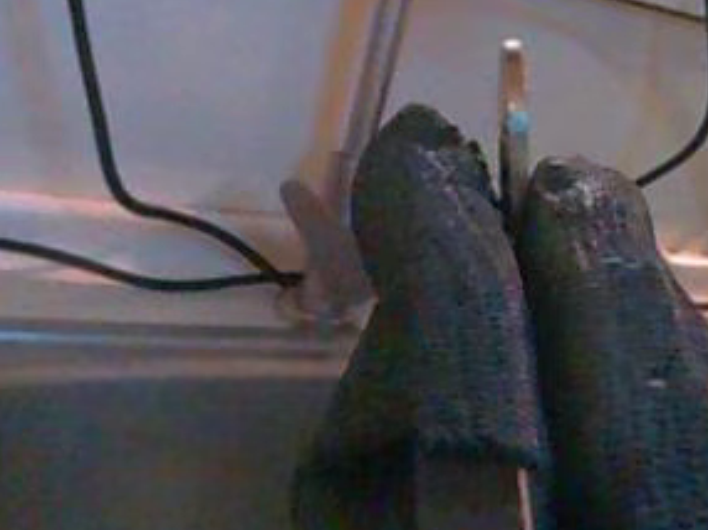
Identify the one closer to the camera: the surface at 672,414 or the surface at 129,499. Reply in plain English. -> The surface at 672,414 is nearer.
Camera-to-surface at 186,256 range? No need to be exact. Reply in plain English. -> 52 centimeters, roughly.
In terms of distance to the camera, which is greater: the surface at 597,355 or the surface at 201,434? Reply in plain English. -> The surface at 201,434 is farther.
Looking at this photo, is the surface at 652,447 or the surface at 147,511 farther from where the picture was taken? Reply in plain English. -> The surface at 147,511 sits farther back.
What's the as-the-crow-flies distance from the surface at 597,355 to the surface at 186,256? No need to be exact. Reply in plain English. -> Estimated: 46 centimeters.
Roughly how far is the surface at 652,447 from the surface at 129,499 in the actual scene? No need to be exact. Reply in plain English. -> ~42 centimeters
